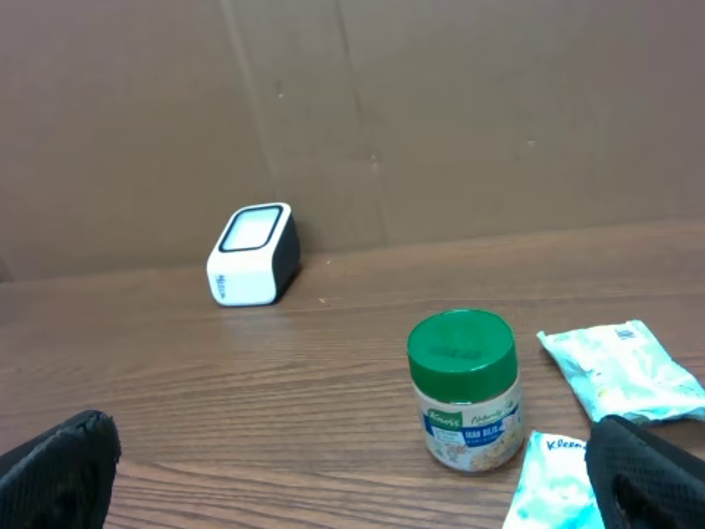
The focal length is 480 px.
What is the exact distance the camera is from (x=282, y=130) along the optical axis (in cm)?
62.5

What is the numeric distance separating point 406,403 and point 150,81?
1.805ft

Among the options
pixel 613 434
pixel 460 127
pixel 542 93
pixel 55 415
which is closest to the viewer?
pixel 613 434

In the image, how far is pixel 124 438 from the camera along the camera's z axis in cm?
40.8

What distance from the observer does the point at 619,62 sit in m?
0.485

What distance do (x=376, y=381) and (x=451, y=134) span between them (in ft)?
1.039

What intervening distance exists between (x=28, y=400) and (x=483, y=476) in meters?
0.467

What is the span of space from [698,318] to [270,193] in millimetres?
514

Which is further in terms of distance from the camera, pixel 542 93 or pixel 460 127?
pixel 460 127

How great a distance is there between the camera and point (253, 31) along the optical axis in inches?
22.63

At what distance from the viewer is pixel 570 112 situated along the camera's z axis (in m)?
0.520

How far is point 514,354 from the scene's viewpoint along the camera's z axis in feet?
0.912

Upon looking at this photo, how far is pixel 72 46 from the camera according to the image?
0.656m

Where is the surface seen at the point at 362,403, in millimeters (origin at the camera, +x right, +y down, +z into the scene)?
(8, 111, 383)

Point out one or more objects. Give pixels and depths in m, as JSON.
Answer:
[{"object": "green-lidded jar", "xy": [466, 388], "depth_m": 0.266}]

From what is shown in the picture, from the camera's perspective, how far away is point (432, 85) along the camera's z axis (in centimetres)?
54.7

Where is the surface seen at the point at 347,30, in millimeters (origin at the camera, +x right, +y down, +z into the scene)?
(-6, -270, 545)

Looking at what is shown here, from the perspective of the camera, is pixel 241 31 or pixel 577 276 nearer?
pixel 577 276
